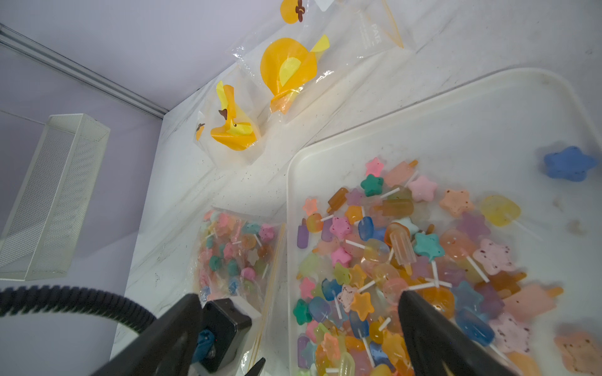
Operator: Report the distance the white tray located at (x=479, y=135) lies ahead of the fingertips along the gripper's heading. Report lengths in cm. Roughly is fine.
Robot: About 13 cm.
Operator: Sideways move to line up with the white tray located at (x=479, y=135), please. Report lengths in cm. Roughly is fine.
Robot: Right: 16 cm.
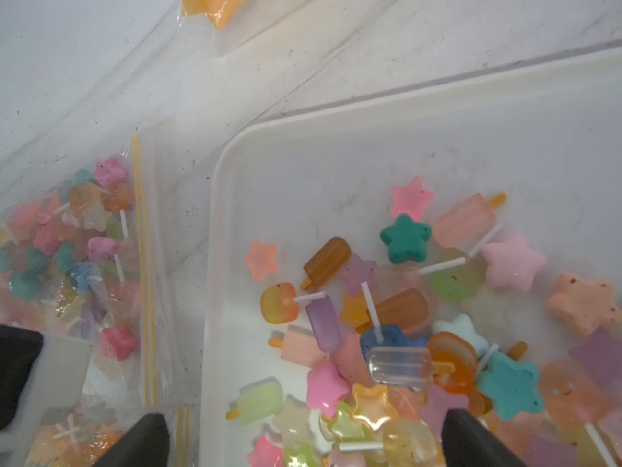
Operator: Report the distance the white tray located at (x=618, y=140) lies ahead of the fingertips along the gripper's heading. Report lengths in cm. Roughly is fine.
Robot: About 8 cm.
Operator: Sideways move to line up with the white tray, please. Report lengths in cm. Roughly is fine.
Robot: Right: 14 cm.
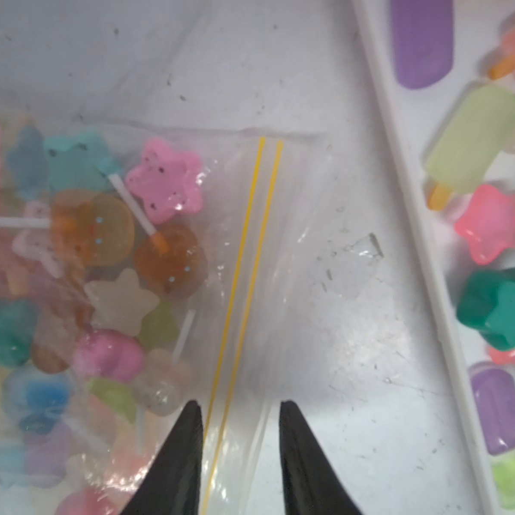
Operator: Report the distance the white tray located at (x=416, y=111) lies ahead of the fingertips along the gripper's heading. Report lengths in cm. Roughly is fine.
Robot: About 3 cm.
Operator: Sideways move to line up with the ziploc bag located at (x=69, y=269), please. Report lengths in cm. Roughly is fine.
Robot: Left: 5 cm.
